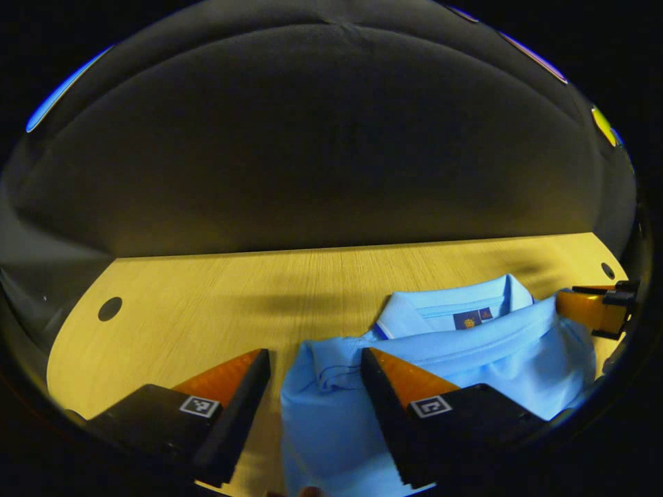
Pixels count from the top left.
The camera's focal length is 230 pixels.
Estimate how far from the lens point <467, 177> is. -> approx. 0.178 metres
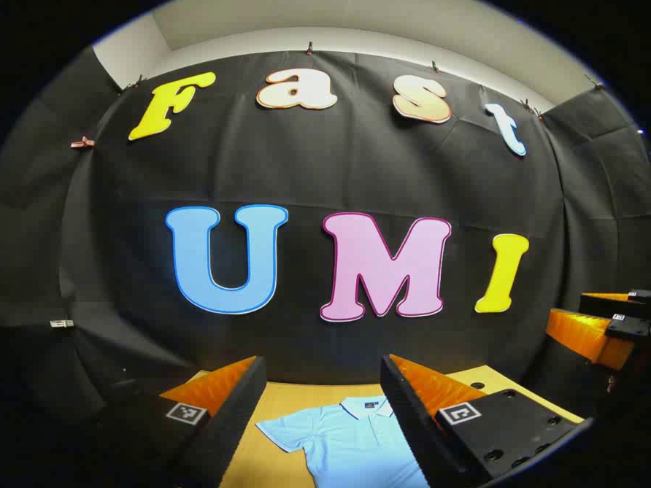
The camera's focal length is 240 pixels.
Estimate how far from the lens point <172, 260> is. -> approx. 0.549 metres
